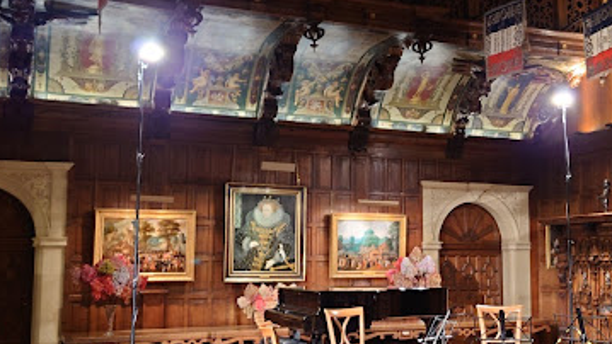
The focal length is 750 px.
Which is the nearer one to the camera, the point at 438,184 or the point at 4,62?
the point at 4,62

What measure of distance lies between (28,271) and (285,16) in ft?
13.2

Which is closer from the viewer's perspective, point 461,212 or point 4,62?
point 4,62

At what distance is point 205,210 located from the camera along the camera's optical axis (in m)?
9.35

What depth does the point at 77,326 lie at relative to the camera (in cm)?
871

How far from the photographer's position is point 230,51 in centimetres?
926

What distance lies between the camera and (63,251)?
28.5 feet

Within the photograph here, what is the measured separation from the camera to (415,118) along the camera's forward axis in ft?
34.3

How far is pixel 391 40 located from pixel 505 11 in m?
1.56

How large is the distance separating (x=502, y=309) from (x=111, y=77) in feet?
17.6

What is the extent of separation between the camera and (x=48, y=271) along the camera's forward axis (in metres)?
8.58

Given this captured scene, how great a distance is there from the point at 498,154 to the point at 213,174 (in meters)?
4.16

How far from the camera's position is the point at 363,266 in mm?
9863

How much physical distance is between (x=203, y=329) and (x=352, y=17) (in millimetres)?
4040

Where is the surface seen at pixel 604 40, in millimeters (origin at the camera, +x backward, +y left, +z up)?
(-7783, -3216, 1430)

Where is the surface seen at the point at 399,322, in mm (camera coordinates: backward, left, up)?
(-9695, -1230, -1978)

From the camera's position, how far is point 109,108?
29.2ft

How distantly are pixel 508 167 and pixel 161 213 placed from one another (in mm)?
5035

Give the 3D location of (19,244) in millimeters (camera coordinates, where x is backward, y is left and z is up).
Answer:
(-8669, 3146, -805)

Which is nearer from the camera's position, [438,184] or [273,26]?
[273,26]

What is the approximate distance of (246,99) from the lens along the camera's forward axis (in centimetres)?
968
